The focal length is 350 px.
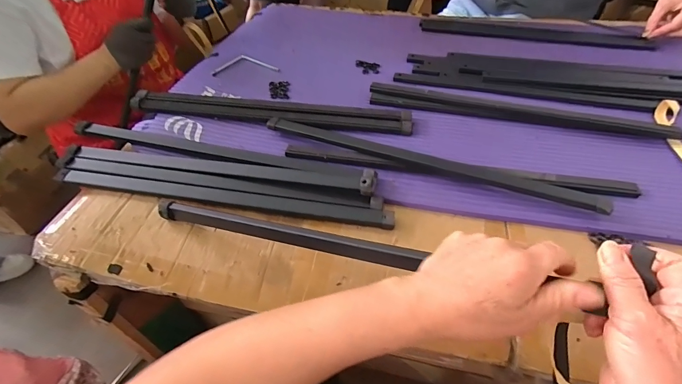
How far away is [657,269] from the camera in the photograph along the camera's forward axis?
0.240m

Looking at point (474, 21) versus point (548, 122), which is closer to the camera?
point (548, 122)

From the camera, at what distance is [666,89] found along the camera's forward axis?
590 mm

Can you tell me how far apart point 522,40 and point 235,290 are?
31.00 inches

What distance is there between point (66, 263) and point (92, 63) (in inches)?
21.27

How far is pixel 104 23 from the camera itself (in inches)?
30.37

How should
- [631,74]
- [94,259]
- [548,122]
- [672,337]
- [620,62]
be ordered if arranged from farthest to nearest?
1. [620,62]
2. [631,74]
3. [548,122]
4. [94,259]
5. [672,337]

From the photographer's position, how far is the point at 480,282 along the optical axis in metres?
0.226

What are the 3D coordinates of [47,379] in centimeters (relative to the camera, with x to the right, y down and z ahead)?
(-42.0, 26.9, 49.6)

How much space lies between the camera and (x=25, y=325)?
1.038m

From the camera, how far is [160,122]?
21.62 inches

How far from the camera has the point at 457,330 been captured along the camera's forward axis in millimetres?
222

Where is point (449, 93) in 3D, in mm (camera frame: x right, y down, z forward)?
(180, -163, 576)

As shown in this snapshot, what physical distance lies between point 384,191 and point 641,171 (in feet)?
1.131

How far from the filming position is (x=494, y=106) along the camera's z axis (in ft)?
1.825

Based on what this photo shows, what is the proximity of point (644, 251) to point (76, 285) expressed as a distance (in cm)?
55.4

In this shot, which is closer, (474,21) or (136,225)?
(136,225)

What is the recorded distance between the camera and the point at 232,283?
38.5cm

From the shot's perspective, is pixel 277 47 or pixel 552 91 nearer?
pixel 552 91

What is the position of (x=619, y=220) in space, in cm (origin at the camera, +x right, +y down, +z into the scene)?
(32.3, 3.3, 40.2)

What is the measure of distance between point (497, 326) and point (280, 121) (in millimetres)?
410

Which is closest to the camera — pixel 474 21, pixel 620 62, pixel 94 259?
pixel 94 259

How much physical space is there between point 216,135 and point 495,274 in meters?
0.447
